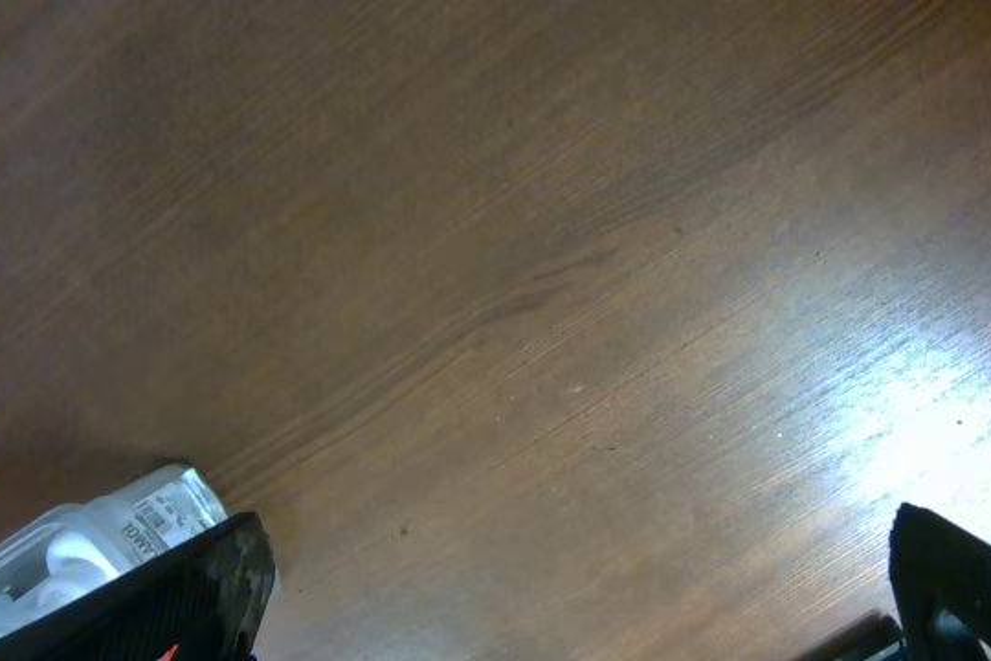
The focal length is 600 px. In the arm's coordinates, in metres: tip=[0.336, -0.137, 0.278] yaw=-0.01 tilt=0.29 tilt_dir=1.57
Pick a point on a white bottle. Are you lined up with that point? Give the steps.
White bottle: pixel (92, 540)
Spot straight below the gripper: (562, 319)
Offset right in the picture ≈ -0.240 m
Offset up in the picture ≈ -0.104 m
Picture right, in the arm's axes = (cos(yaw), sin(yaw)) = (cos(-0.01), sin(-0.01)) = (1.000, -0.010)
Picture up, in the arm's axes = (-sin(yaw), cos(yaw)) = (0.010, 1.000)
Move = offset right · picture right + offset up · picture up = -0.240 · (1.000, -0.010) + (-0.104) · (0.010, 1.000) = (-0.241, -0.102) m
New position = tip + move = (0.336, -0.137) + (-0.241, -0.102) = (0.095, -0.239) m
Distance to move = √((-0.241)² + (-0.102)²) = 0.262 m
Lined up (within 0.02 m)? 0.262 ≥ 0.02, so no
